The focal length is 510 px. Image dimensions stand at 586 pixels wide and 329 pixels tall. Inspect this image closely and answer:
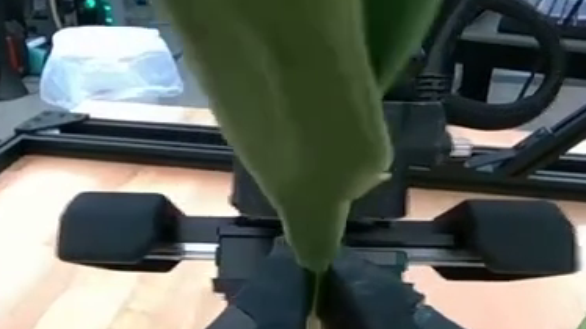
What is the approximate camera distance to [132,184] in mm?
491

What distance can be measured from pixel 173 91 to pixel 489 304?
6.849 feet

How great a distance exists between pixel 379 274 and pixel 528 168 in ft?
1.48

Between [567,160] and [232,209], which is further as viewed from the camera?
[567,160]

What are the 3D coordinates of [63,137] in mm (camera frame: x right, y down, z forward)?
(-255, -30, 549)

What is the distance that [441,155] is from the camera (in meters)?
0.14

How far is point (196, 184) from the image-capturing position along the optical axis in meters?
0.49

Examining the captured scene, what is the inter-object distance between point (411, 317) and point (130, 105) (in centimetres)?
66.5

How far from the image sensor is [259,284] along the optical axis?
0.08 m

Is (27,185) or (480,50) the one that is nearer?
(27,185)

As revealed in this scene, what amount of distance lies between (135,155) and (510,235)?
42.7 centimetres

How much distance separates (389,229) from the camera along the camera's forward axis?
0.666 feet

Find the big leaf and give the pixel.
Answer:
(290, 82)

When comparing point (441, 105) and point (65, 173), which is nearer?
point (441, 105)

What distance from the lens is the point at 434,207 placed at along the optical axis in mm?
468

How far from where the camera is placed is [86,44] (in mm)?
2096

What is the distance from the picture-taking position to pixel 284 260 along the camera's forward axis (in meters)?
0.09

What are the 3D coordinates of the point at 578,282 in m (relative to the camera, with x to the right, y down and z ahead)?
(0.208, 0.087, 0.379)
